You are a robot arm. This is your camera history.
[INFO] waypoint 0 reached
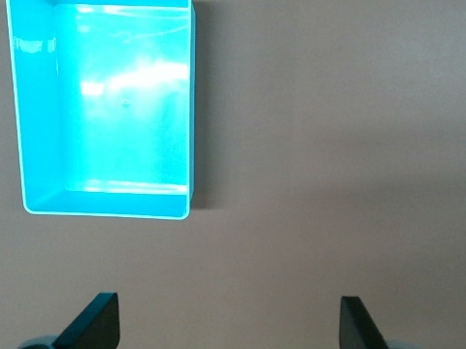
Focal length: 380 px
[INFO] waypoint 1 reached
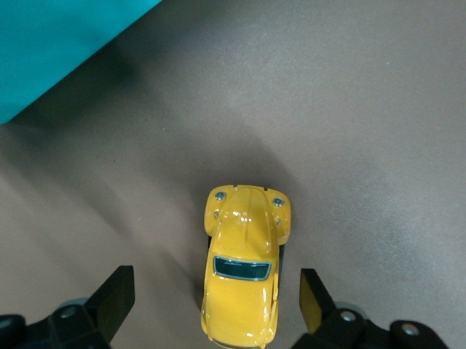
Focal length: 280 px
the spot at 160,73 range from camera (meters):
0.159
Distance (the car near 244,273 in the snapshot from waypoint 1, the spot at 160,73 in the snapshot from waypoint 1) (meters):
0.119
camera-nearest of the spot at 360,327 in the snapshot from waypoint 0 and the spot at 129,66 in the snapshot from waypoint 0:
spot at 360,327 in the snapshot from waypoint 0
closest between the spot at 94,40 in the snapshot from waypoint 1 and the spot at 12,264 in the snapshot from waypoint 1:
spot at 94,40 in the snapshot from waypoint 1
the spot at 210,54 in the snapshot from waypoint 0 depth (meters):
0.596
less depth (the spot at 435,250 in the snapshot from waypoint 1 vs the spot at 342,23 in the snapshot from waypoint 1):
spot at 342,23 in the snapshot from waypoint 1
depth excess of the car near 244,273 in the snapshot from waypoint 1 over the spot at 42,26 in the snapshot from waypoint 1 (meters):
0.036
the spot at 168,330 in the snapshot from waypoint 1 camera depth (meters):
0.199
